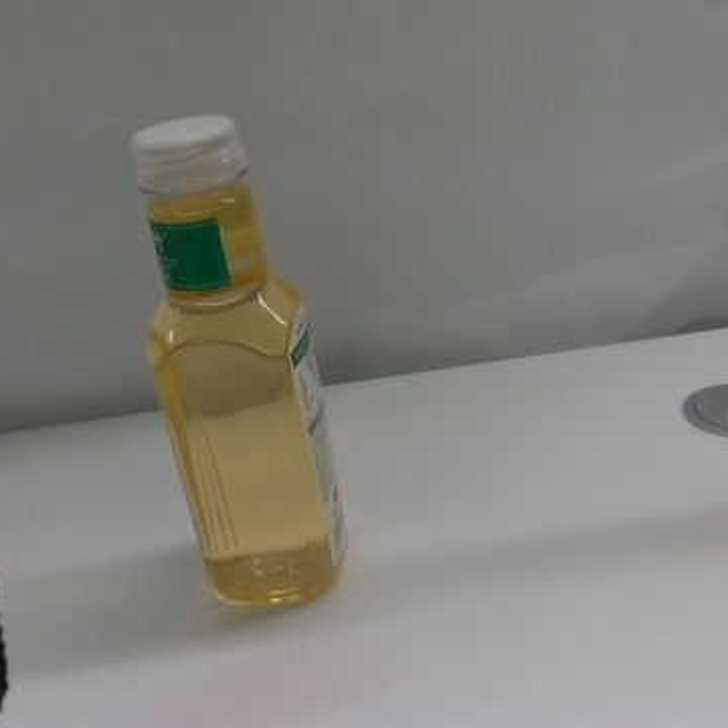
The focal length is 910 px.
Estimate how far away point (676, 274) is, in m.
0.60
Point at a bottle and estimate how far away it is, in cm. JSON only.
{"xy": [229, 344], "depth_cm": 33.2}
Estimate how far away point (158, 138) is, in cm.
31.2
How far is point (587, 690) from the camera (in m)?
0.33
